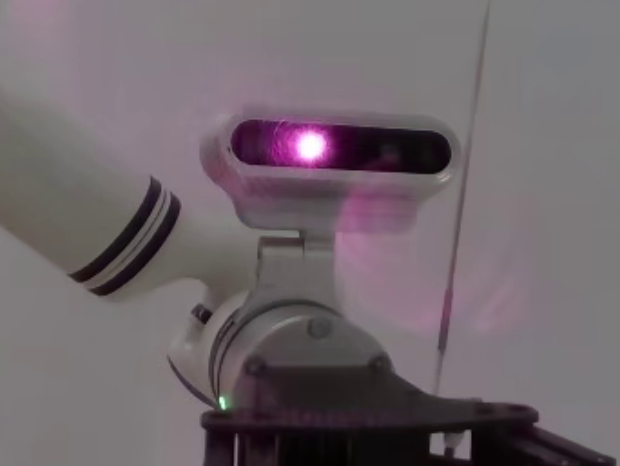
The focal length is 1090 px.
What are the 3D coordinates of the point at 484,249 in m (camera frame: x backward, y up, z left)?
(-0.661, -0.010, -0.106)

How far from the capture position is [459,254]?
65.9 centimetres

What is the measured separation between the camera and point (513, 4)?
65.5cm

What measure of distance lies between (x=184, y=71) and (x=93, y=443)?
0.23 meters

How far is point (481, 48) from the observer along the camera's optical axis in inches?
25.89

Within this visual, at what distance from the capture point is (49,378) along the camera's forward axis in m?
0.67

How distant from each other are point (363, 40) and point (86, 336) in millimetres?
239

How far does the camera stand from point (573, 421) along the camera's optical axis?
27.01 inches

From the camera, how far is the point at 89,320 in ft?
2.19

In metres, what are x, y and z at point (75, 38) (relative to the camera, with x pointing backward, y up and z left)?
(-0.650, 0.112, 0.134)

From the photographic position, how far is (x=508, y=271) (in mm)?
669

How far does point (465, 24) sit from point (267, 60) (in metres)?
0.12

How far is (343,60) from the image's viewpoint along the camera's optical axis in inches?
25.87

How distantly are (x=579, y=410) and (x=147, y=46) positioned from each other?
1.137 feet

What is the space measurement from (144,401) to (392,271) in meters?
0.17

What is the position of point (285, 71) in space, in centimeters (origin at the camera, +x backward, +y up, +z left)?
(-65.7, 9.6, 1.5)

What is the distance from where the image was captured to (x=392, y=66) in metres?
0.66

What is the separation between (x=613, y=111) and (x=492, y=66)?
0.270ft
